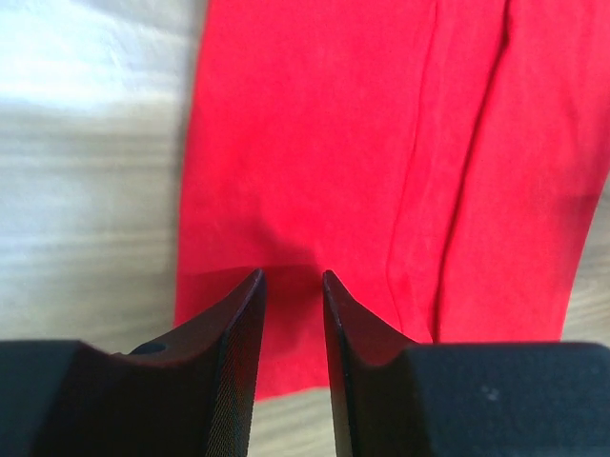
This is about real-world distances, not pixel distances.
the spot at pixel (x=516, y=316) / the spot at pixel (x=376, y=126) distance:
154 millimeters
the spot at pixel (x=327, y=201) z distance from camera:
156 millimeters
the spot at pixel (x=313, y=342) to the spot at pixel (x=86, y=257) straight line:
100 millimeters
